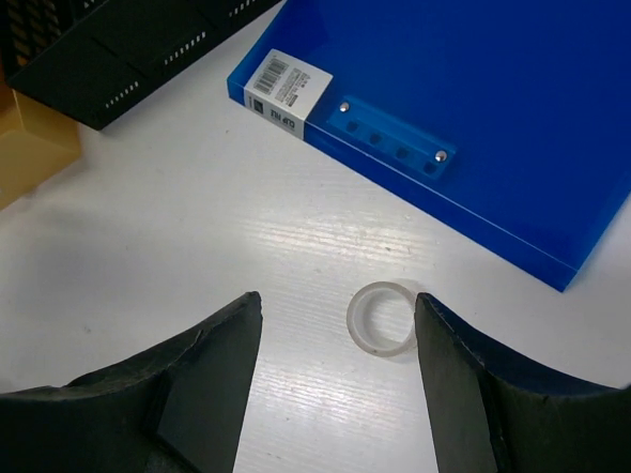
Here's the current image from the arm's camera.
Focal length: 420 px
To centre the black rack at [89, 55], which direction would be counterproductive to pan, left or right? Right.
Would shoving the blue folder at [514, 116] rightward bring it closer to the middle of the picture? No.
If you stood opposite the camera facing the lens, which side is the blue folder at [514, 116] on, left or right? Left.
